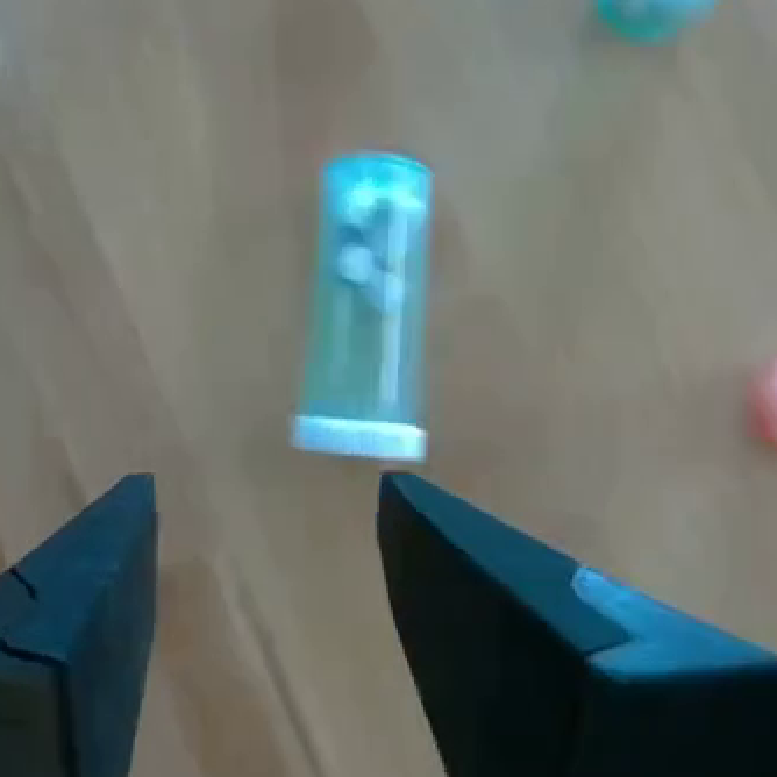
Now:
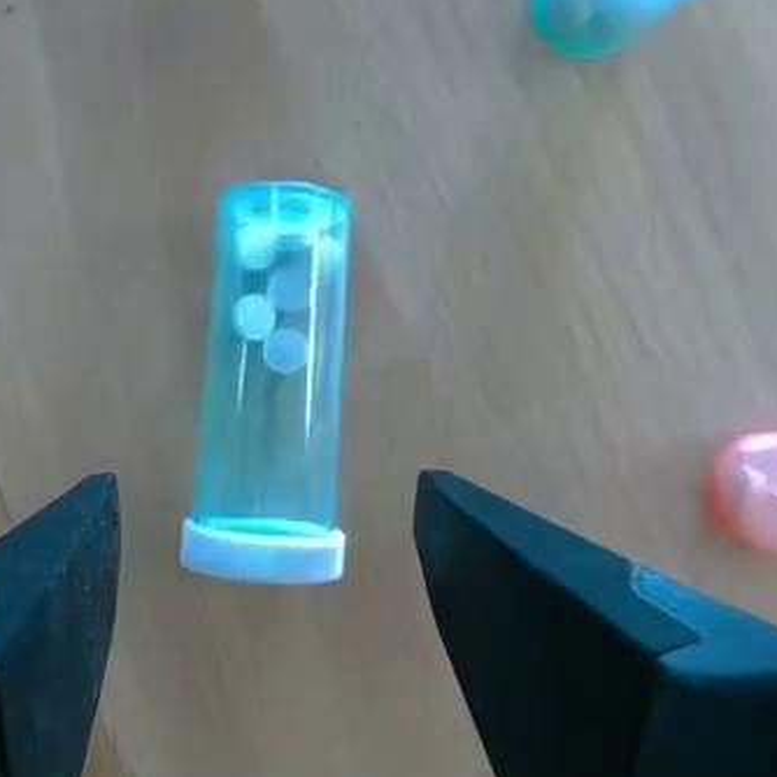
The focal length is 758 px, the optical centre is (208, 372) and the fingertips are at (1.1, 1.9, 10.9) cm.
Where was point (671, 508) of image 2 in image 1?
[721, 419]
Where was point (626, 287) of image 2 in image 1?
[679, 233]
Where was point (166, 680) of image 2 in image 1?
[287, 537]
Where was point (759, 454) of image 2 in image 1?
out of view
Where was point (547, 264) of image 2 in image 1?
[607, 215]
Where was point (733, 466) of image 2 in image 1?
[776, 382]
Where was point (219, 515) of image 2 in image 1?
[322, 414]
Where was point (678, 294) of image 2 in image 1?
[726, 237]
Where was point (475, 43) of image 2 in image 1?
[547, 33]
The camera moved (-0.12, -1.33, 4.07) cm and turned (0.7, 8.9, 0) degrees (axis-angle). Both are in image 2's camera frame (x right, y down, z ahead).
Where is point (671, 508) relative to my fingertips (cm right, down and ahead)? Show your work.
In image 1: (721, 419)
Lens distortion: small
Corrected for the turn = (721, 419) rotated by (-0.7, -8.9, 0) degrees = (565, 424)
Parallax in x = 565 - 671 = -106 px
Pixels from centre = 565 - 208 = 357 px
Depth = (focal length · move right - pixels from centre · move ahead) / parallax = (758 · (-0.12) - 357 · 4.07) / (-106) = (-90.96 - 1452.99) / (-106) = -1543.95 / (-106) = 14.6 cm
Right of the camera = (x - centre x) · depth / focal length = (671 - 208) · 14.6 / 758 = 8.9 cm
Down from the camera = (y - centre y) · depth / focal length = (508 - 372) · 14.6 / 758 = 2.6 cm
Offset = (right, down, depth) - fingertips = (8.9, 2.6, 14.6) - (1.1, 1.9, 10.9) = (7.8, 0.7, 3.7) cm
If I closed now, would that point be between the fingertips? no
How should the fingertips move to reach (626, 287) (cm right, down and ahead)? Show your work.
In image 1: (679, 233)
Lens distortion: small
Corrected for the turn = (679, 233) rotated by (-0.7, -8.9, 0) degrees = (528, 253)
Parallax in x = 528 - 626 = -98 px
Pixels from centre = 528 - 208 = 320 px
Depth = (focal length · move right - pixels from centre · move ahead) / parallax = (758 · (-0.12) - 320 · 4.07) / (-98) = (-90.96 - 1302.4) / (-98) = -1393.36 / (-98) = 14.2 cm
Right of the camera = (x - centre x) · depth / focal length = (626 - 208) · 14.2 / 758 = 7.8 cm
Down from the camera = (y - centre y) · depth / focal length = (287 - 372) · 14.2 / 758 = -1.6 cm
Offset = (right, down, depth) - fingertips = (7.8, -1.6, 14.2) - (1.1, 1.9, 10.9) = (6.7, -3.5, 3.3) cm
If I closed now, would that point be between the fingertips? no
